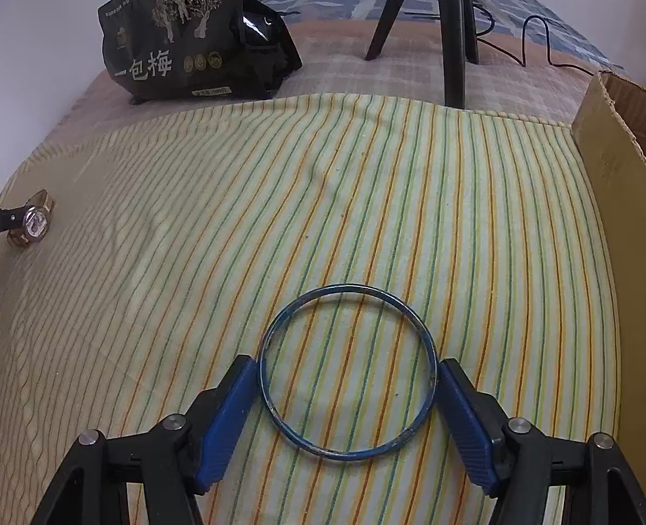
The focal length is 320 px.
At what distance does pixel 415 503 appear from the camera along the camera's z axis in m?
0.09

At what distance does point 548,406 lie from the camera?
3.70 inches

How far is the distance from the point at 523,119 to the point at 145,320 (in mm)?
288

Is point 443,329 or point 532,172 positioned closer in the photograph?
point 443,329

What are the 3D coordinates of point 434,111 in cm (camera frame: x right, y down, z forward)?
(7.8, -11.0, 19.9)

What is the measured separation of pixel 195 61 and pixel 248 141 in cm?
11.8

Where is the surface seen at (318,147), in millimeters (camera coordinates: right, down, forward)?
(-4, -72, 188)

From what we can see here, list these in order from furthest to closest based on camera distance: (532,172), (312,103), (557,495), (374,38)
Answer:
(374,38) > (312,103) > (532,172) > (557,495)

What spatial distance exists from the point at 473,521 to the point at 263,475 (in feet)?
0.27

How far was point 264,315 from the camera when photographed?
13.5cm

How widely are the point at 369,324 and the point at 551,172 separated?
0.15 metres

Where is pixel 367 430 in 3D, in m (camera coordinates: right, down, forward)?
(0.016, 0.062, 0.104)

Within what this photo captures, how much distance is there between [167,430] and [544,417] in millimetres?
133

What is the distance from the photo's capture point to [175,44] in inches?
8.67

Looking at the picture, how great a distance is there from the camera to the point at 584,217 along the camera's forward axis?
136 millimetres

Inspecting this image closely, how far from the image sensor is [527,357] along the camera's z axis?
0.11m

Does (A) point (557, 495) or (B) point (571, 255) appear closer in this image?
(A) point (557, 495)

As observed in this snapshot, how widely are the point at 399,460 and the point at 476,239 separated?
0.10m

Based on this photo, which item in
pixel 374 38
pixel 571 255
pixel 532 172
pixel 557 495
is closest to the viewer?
pixel 557 495

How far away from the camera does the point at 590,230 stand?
0.13 meters

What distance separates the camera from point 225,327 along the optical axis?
0.439ft

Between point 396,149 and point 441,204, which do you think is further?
point 396,149

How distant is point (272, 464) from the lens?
0.10m
